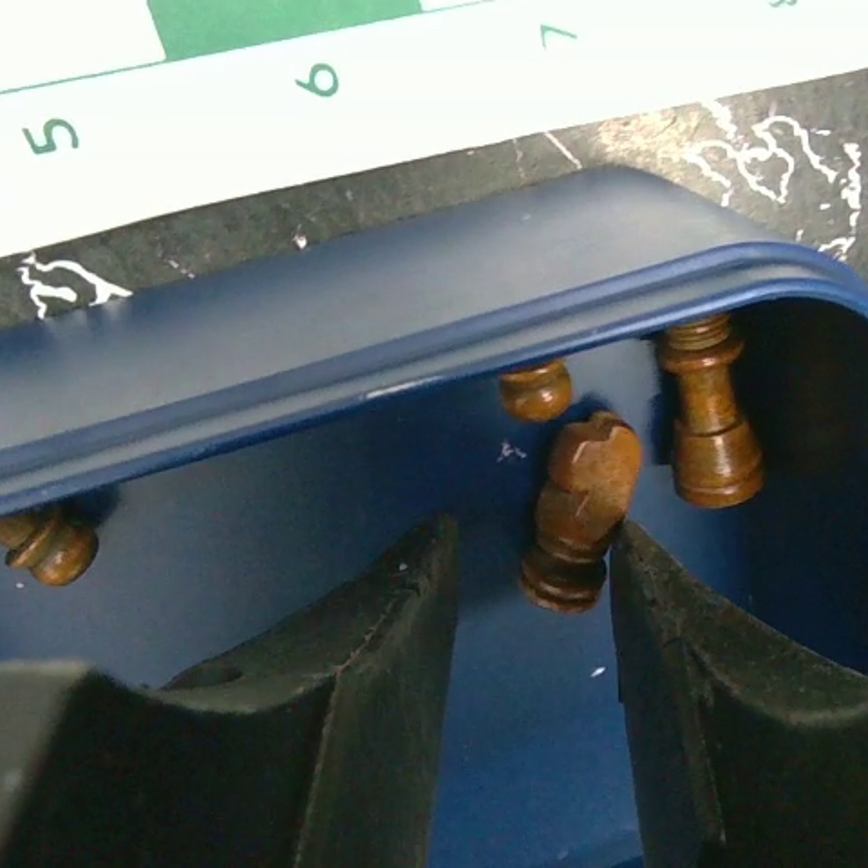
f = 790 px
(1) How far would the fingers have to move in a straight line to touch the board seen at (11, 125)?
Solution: I estimate 10.3 cm.
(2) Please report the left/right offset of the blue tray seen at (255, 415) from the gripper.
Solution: About 2.6 cm to the left.
